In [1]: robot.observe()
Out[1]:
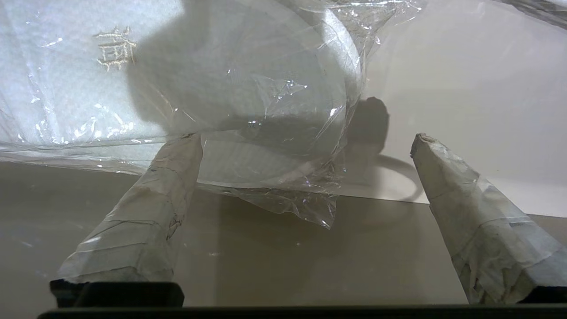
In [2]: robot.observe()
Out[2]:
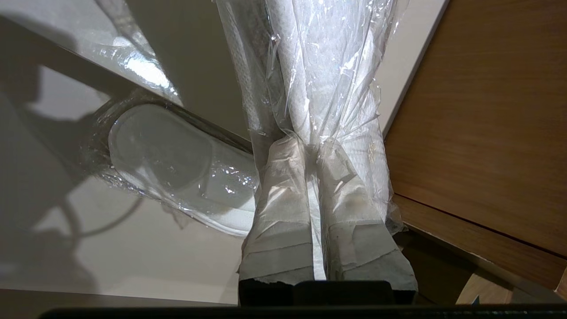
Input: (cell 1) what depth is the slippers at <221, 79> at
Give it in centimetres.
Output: Somewhere near 14.1 cm.
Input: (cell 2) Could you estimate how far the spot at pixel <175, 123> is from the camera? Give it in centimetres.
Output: The depth is 30.0 cm.
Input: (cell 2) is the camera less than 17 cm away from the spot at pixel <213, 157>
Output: no
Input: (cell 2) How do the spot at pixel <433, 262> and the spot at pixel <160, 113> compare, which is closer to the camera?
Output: The closer one is the spot at pixel <160, 113>.
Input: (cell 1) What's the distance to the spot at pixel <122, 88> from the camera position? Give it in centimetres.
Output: It's about 14.0 cm away.
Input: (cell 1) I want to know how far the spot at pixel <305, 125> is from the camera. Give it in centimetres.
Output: Estimated at 14.2 cm.
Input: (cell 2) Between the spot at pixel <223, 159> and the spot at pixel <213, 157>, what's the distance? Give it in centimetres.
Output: Looks like 1.1 cm.
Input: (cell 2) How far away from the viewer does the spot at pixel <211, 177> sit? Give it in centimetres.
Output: I'd estimate 33.4 cm.
